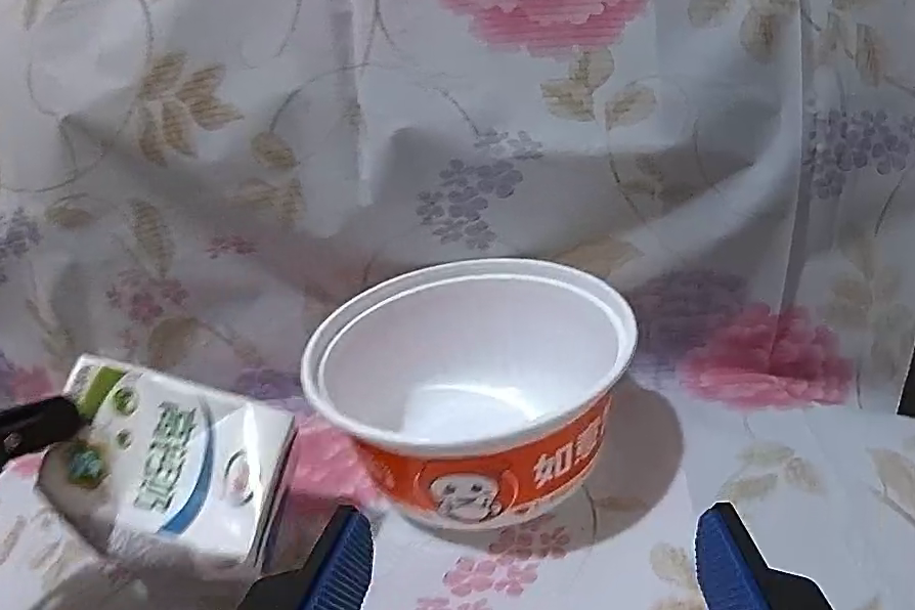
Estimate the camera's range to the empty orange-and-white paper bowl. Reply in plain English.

Close to 33.7 cm.

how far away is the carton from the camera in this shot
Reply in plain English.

22.6 cm from the camera.

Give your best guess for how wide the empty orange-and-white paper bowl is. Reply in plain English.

About 13.9 cm.

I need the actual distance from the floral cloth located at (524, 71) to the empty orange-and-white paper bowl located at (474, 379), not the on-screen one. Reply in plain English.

Approximately 16.1 cm.

